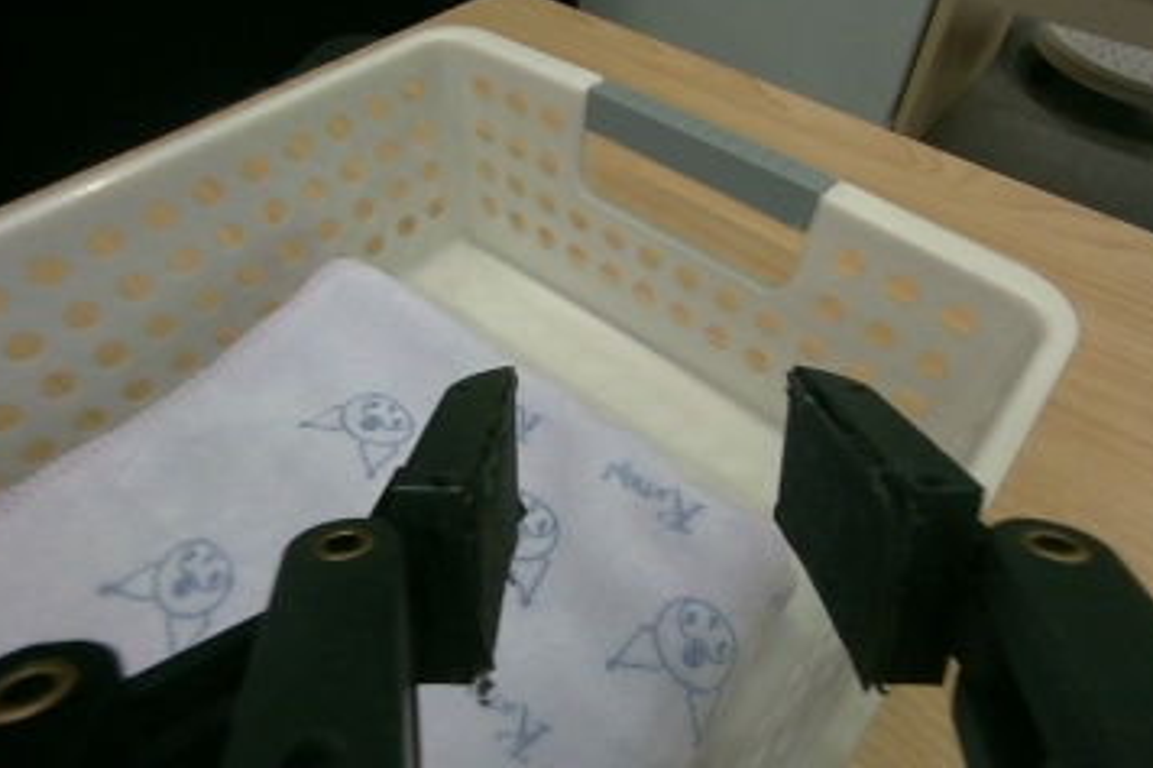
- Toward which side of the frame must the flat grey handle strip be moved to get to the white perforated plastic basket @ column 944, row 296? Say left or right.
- Right
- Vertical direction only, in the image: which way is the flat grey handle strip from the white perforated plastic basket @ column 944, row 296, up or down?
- Up
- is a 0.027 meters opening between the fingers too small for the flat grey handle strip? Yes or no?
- No
